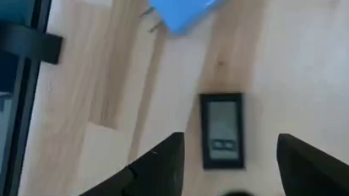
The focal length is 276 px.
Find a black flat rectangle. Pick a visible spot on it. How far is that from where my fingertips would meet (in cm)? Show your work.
Where the fingertips would meet: at (232, 145), depth ~ 10.9 cm
Black flat rectangle: at (222, 132), depth ~ 21.6 cm
Ahead = object depth - fingertip depth = 21.6 - 10.9 = 10.7 cm
Right of the fingertips ~ 0.2 cm
Down from the fingertips ~ 0.8 cm
Distance = sqrt(ahead**2 + right**2 + down**2) = sqrt(10.7**2 + 0.2**2 + 0.8**2) = 10.7 cm
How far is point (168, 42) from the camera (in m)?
0.225
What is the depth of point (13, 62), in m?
0.243
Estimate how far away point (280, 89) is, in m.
0.219
